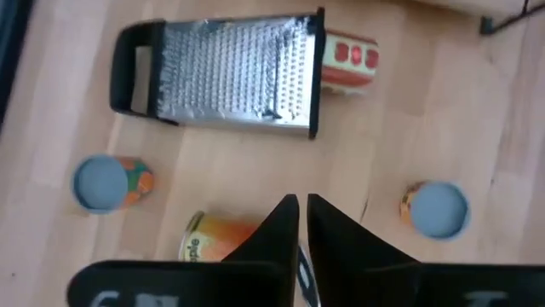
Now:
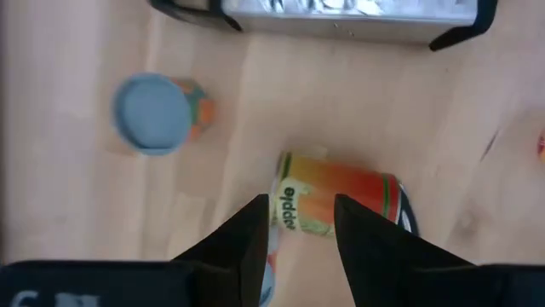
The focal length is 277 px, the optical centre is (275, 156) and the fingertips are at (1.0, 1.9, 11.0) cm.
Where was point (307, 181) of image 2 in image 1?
[210, 234]
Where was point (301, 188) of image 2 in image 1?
[204, 240]
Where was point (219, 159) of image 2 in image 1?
[156, 217]
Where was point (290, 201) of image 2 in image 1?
[195, 249]
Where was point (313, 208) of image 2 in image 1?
[212, 255]
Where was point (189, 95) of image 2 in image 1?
[131, 170]
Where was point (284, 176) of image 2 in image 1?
[193, 230]
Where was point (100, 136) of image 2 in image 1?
[63, 200]
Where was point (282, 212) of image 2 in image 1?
[189, 259]
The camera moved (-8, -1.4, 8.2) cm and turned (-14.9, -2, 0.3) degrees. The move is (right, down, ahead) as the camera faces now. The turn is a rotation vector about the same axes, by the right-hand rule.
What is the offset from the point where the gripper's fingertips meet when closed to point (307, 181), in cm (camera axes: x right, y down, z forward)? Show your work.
In image 1: (210, 234)
Lens distortion: small
Corrected for the turn = (210, 234) rotated by (14.9, 2, -0.3) degrees = (223, 160)
Parallax in x = 223 − 307 = -84 px
Pixels from centre = 223 − 275 = -52 px
Depth = (focal length × move right − pixels from centre × move ahead) / parallax = (277 × (-8) − (-52) × 8.2) / (-84) = (-2216 − (-426.4)) / (-84) = -1789.6 / (-84) = 21.3 cm
Right of the camera = (x − centre x) × depth / focal length = (307 − 275) × 21.3 / 277 = 2.5 cm
Down from the camera = (y − centre y) × depth / focal length = (181 − 156) × 21.3 / 277 = 1.9 cm
Offset = (right, down, depth) − fingertips = (2.5, 1.9, 21.3) − (1.0, 1.9, 11.0) = (1.5, 0.0, 10.3) cm
Is that point where the fingertips would close? no
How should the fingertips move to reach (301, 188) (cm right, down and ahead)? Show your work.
In image 1: (204, 240)
Lens distortion: small
Corrected for the turn = (204, 240) rotated by (14.9, 2, -0.3) degrees = (217, 165)
Parallax in x = 217 − 301 = -84 px
Pixels from centre = 217 − 275 = -58 px
Depth = (focal length × move right − pixels from centre × move ahead) / parallax = (277 × (-8) − (-58) × 8.2) / (-84) = (-2216 − (-475.6)) / (-84) = -1740.4 / (-84) = 20.7 cm
Right of the camera = (x − centre x) × depth / focal length = (301 − 275) × 20.7 / 277 = 1.9 cm
Down from the camera = (y − centre y) × depth / focal length = (188 − 156) × 20.7 / 277 = 2.4 cm
Offset = (right, down, depth) − fingertips = (1.9, 2.4, 20.7) − (1.0, 1.9, 11.0) = (0.9, 0.5, 9.7) cm
Is that point where the fingertips would close? no
